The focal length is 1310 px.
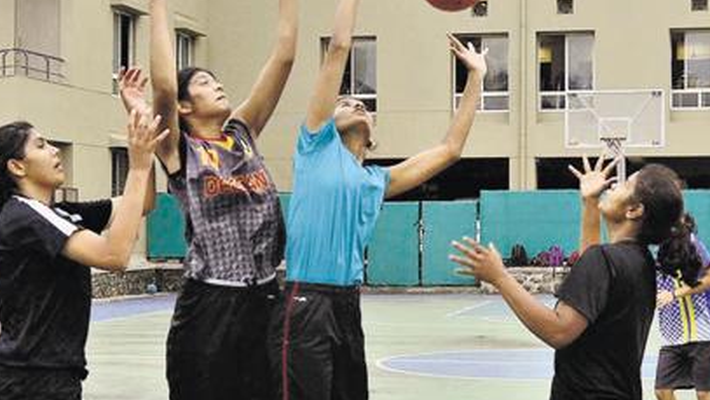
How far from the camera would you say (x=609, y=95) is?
29.0 m

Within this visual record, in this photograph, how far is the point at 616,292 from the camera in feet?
15.2

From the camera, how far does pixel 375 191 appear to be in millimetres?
5656

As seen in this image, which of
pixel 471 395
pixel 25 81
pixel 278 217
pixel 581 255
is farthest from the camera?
pixel 25 81

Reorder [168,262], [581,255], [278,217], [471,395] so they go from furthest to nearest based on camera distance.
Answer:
[168,262] → [471,395] → [278,217] → [581,255]

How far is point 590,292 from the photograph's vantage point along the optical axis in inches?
179

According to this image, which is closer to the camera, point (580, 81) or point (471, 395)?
point (471, 395)

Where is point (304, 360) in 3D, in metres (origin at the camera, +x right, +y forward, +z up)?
(-0.20, 5.26, -0.64)

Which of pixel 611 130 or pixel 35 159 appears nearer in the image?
pixel 35 159

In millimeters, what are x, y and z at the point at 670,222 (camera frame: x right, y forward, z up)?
(1135, 4738, -81)

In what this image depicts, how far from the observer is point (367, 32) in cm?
3421

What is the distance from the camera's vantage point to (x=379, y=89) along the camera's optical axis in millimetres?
34145

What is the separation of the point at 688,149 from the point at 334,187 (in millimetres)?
28621

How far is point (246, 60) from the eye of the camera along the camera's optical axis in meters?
34.6

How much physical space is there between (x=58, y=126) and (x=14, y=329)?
23.2 m

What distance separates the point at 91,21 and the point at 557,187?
1329 centimetres

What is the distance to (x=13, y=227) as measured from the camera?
4.82 metres

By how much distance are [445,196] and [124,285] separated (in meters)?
10.2

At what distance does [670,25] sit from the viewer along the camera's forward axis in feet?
108

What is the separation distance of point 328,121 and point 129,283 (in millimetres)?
24578

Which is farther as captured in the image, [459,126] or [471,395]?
[471,395]

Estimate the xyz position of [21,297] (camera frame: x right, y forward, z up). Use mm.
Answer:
(-1243, 4866, -365)

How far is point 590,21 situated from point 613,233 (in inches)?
1146
